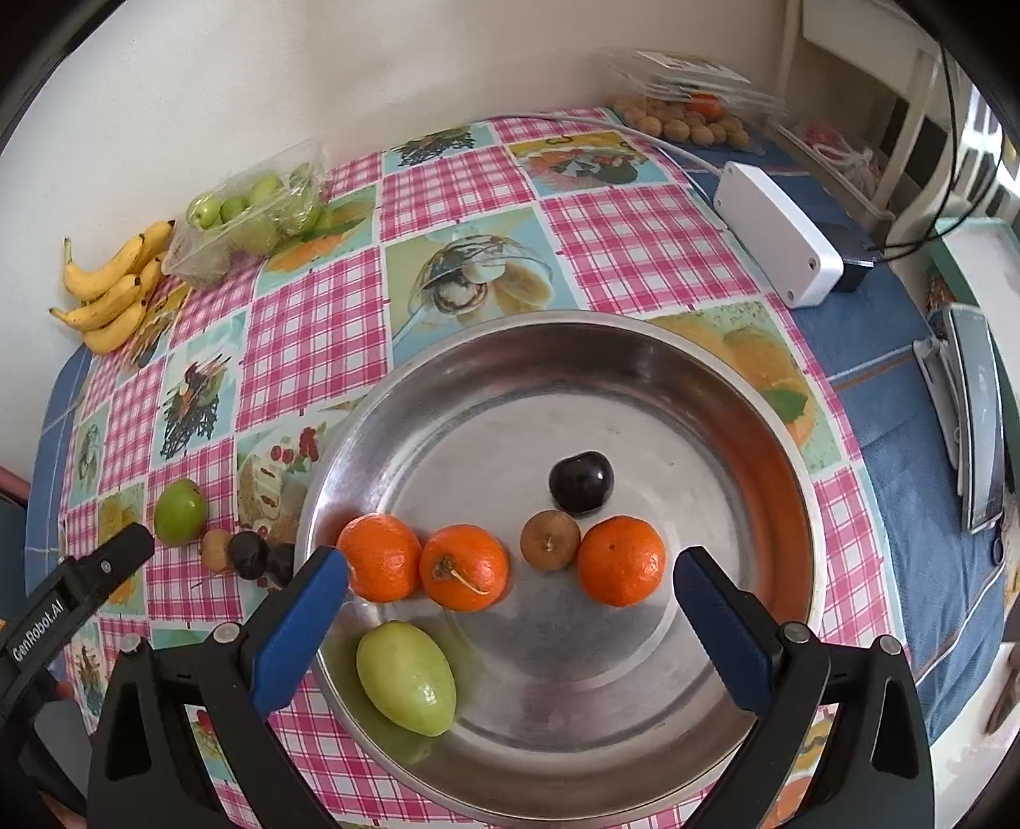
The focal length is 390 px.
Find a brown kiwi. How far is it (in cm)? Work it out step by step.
Location: (550, 536)
Edges: (519, 540), (580, 540)
Apparent size = 580 - 519 = 61 px
Physical size: about 2.5 cm
Depth = focal length * physical size / apparent size = 390 * 2.5 / 61 = 16.0 cm
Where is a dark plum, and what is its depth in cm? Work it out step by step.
Location: (582, 479)
Edges: (551, 494), (612, 473)
Apparent size = sqrt((612 - 551)^2 + (494 - 473)^2) = 65 px
Physical size: about 2.7 cm
Depth = focal length * physical size / apparent size = 390 * 2.7 / 65 = 16.2 cm
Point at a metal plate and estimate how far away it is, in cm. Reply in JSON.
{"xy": [593, 715], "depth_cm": 14.3}
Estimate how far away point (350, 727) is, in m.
0.124
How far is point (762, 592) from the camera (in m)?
0.144
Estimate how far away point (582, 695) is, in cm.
14.8
